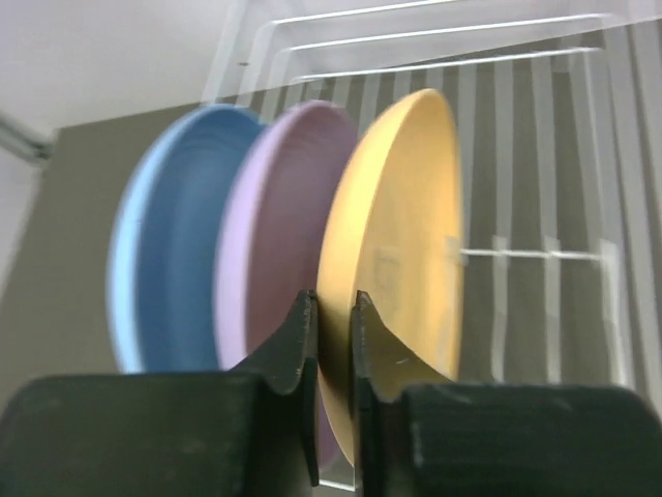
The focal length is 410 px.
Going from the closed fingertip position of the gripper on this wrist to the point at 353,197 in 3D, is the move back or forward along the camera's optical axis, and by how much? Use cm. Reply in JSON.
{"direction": "back", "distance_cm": 2.1}

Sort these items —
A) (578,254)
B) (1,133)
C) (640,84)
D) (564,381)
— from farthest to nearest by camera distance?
(1,133) > (640,84) > (578,254) > (564,381)

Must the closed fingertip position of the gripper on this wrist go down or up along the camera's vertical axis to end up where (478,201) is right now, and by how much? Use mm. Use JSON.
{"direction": "up", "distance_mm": 59}

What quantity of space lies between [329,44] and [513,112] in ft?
0.611

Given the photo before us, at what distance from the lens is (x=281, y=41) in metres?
0.399

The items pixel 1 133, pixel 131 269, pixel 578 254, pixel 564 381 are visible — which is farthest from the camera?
pixel 1 133

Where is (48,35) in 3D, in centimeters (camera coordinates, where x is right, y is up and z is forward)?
(-28.9, 21.3, 40.0)

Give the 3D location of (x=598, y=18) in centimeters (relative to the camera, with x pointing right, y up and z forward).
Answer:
(23.2, 20.4, 35.3)

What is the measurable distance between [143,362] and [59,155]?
474 mm

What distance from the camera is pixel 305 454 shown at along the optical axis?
0.207 feet

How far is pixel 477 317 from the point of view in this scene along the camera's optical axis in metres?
0.303

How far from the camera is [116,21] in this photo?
0.384m

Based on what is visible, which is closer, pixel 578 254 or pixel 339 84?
pixel 578 254

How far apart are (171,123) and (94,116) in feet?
0.389

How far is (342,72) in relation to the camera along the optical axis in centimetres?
42.0

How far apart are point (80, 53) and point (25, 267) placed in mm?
243

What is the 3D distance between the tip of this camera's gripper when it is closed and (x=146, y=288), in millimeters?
83

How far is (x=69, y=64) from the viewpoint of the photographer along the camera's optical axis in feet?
1.421

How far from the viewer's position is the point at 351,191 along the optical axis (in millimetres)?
130

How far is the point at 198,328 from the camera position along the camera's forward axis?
0.187 metres

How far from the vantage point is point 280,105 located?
0.435 metres

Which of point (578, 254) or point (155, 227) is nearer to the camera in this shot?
point (155, 227)

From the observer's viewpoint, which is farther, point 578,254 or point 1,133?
point 1,133

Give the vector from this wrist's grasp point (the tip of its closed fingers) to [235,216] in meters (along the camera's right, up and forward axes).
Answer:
(-0.039, 0.031, 0.003)

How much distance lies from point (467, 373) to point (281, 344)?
233 mm

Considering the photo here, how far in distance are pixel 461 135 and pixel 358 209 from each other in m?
0.275

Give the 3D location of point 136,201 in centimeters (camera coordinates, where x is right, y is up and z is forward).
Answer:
(-8.7, 2.1, 17.4)
